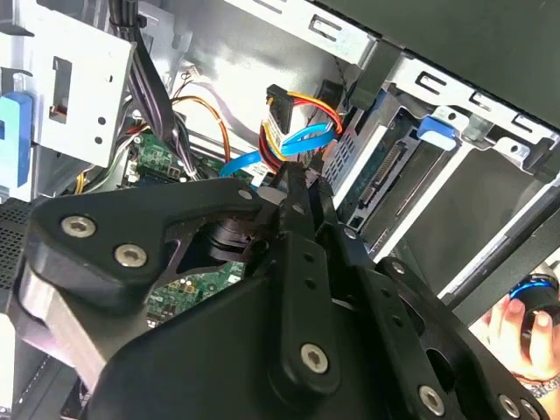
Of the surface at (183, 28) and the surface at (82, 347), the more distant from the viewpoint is the surface at (183, 28).
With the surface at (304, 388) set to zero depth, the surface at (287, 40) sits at 22.4 cm.
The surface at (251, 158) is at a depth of 21.9 cm.
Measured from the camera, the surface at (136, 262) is 6.8 cm away.
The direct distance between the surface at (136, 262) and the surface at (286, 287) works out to 3.2 cm.
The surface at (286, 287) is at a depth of 7.7 cm.
